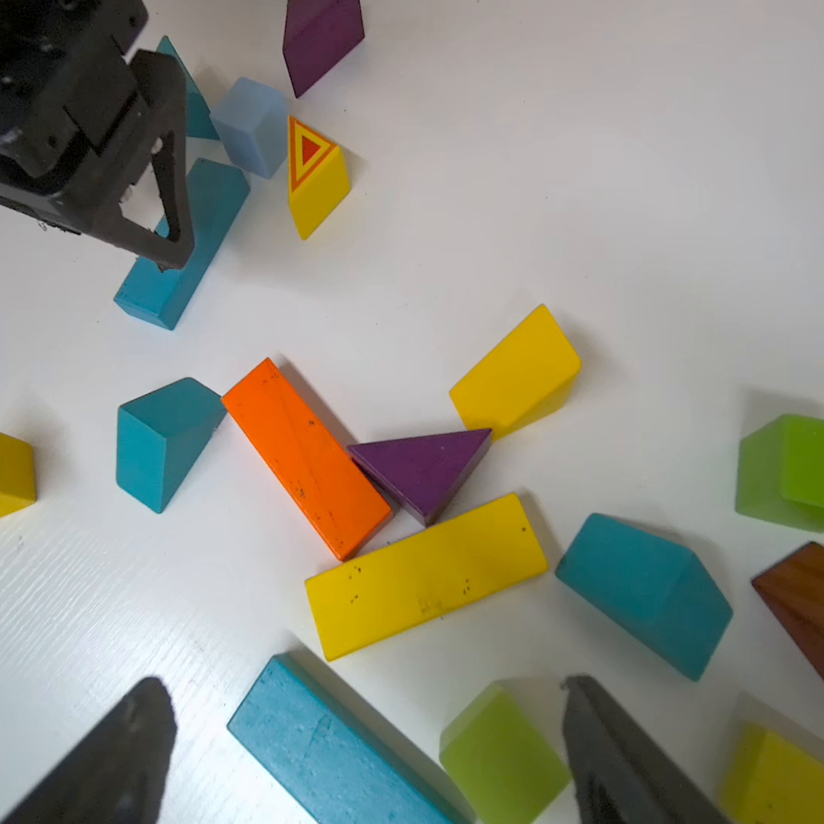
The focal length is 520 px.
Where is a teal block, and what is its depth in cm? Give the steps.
Pixel: (631, 571)
Opposite edges: (622, 626), (683, 546)
Size in the image = √((683 − 622)² + (626 − 546)²) = 101 px
Physical size ≈ 3.3 cm
Depth = focal length × physical size ÷ size in the image = 520 × 3.3 ÷ 101 = 17.0 cm
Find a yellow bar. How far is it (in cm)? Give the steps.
Pixel: (390, 590)
Opposite edges: (316, 621), (533, 530)
Size in the image = √((533 − 316)² + (621 − 530)²) = 235 px
Physical size ≈ 9.0 cm
Depth = focal length × physical size ÷ size in the image = 520 × 9.0 ÷ 235 = 19.9 cm
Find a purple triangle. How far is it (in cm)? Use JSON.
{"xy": [421, 469], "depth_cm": 19.9}
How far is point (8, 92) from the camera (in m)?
0.146
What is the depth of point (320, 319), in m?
0.260
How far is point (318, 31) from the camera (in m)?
0.298
